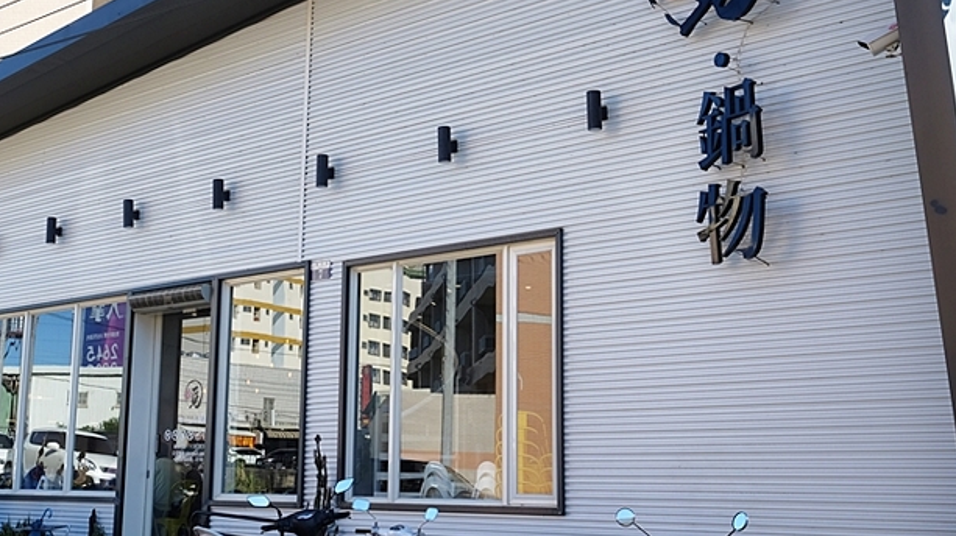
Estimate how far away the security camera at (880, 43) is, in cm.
782.8
